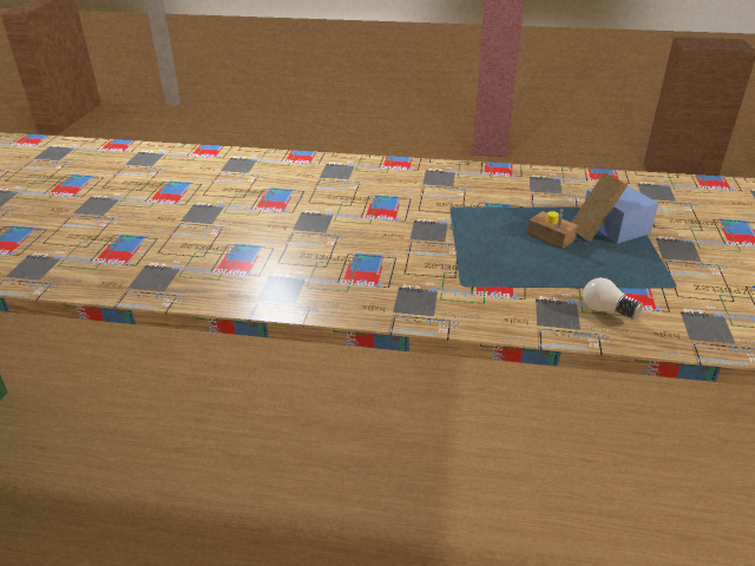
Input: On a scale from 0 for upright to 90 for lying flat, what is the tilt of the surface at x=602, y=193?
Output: 32°.
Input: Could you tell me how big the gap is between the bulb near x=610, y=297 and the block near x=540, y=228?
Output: 0.128 meters.
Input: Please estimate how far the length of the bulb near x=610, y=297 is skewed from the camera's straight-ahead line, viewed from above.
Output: 45°.
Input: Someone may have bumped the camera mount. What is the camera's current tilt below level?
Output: 35°.
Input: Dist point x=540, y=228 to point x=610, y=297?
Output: 0.208 meters.
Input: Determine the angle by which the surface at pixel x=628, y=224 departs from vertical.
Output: 1°.
